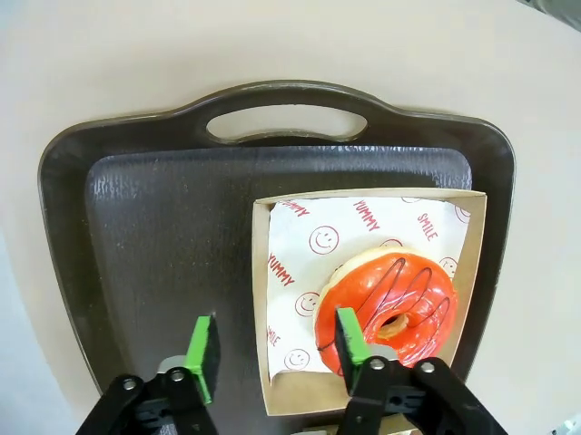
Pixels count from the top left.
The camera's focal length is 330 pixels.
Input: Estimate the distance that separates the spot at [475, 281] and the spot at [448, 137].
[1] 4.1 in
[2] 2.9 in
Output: 1
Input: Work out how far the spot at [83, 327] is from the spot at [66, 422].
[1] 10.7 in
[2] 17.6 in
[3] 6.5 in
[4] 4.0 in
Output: 3
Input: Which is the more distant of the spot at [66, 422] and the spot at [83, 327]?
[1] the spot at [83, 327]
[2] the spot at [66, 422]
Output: 2
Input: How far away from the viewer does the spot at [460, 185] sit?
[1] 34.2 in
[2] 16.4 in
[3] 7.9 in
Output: 3
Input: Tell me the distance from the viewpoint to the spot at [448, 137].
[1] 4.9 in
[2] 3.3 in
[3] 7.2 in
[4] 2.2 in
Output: 3
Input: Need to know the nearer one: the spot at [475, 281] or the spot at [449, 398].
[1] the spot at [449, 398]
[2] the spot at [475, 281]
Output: 1
